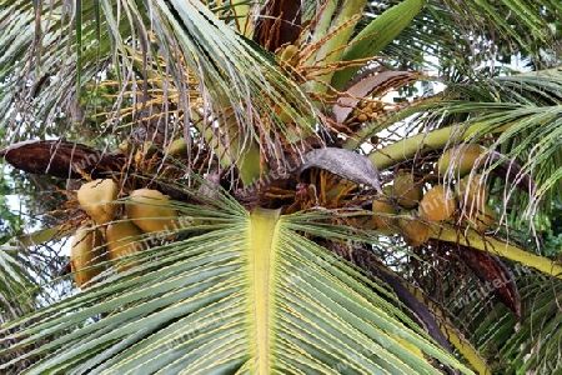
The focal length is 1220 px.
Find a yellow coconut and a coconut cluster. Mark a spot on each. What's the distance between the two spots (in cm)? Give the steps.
Yellow coconut: at (86, 255), depth ≈ 467.8 cm
Coconut cluster: at (436, 198), depth ≈ 484.9 cm
Offset across the image ≈ 137.5 cm
Depth offset = 484.9 - 467.8 = 17.1 cm
Total distance = sqrt(offset across the image^2 + depth offset^2) = sqrt(137.5^2 + 17.1^2) = 138.6 cm
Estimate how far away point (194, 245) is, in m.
4.436
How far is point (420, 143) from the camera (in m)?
5.042
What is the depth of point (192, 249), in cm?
435.8
